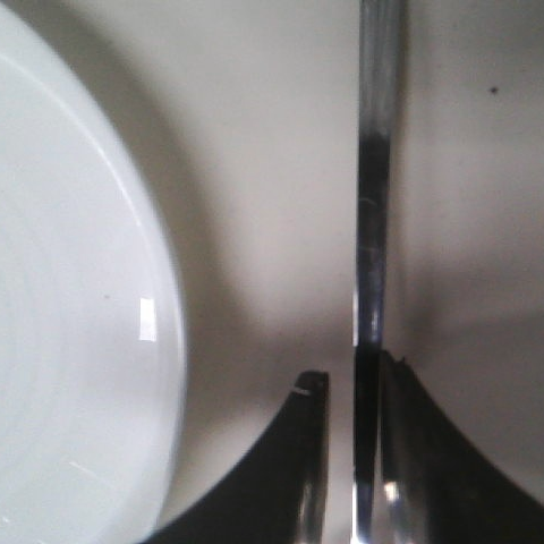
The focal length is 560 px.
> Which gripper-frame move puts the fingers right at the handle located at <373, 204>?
For the tool tip to get to the handle located at <373, 204>, move it 0.3 cm to the right, 3.7 cm up and 2.8 cm forward.
